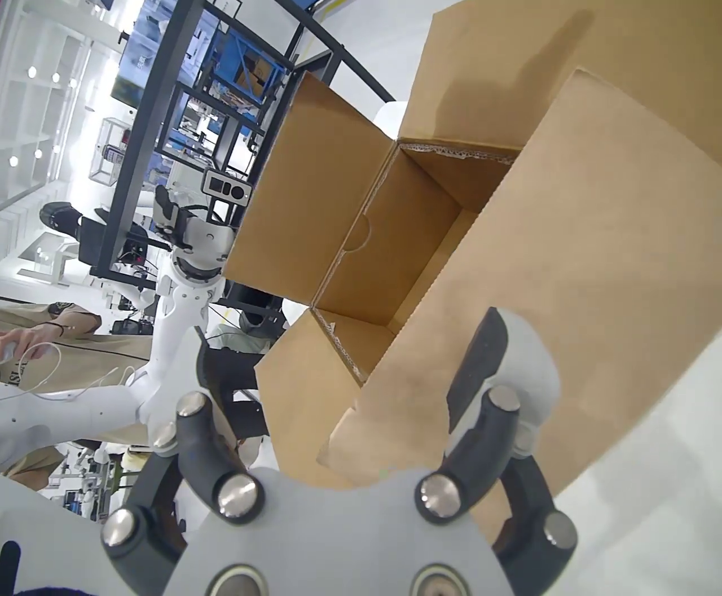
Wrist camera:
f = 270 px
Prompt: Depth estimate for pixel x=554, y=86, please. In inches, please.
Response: Looks like 6.5 inches.

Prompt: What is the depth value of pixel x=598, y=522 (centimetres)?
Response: Around 22.3 centimetres.

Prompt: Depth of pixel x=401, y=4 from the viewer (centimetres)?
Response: 179.7 centimetres from the camera.

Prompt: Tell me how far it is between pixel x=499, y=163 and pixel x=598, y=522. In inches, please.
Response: My estimate is 12.9 inches.

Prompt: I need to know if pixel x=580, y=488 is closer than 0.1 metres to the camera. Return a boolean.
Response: false

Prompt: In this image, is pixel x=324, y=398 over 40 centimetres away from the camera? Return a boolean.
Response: false

